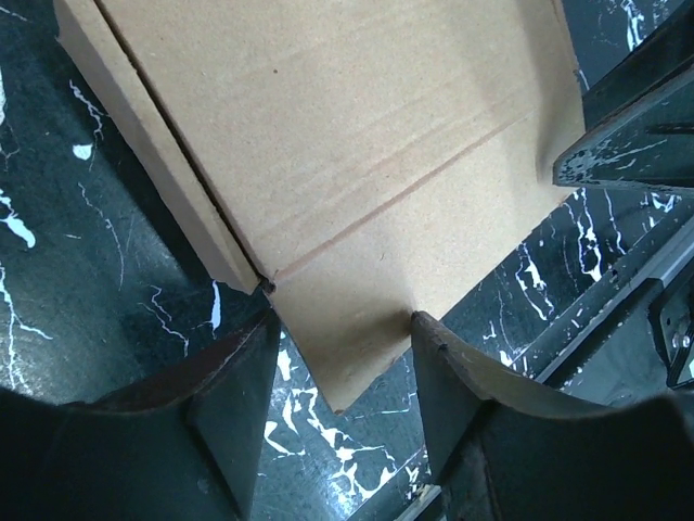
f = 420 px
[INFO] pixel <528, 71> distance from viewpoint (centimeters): 17.2
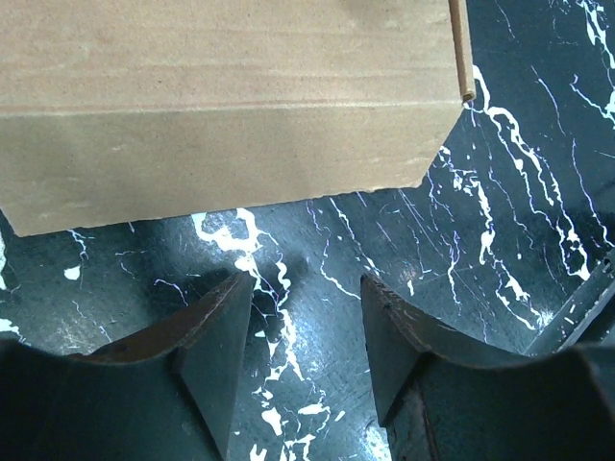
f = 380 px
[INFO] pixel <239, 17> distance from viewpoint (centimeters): 12.3
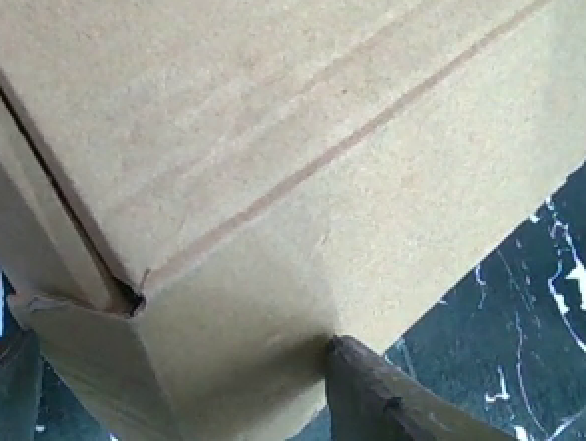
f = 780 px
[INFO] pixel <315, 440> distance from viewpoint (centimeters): 20.9
